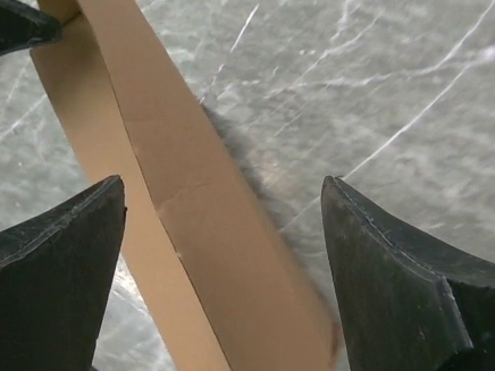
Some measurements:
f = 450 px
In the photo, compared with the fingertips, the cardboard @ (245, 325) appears lower.
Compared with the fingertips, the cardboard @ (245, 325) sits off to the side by 0.9 cm to the right.
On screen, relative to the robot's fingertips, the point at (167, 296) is lower.
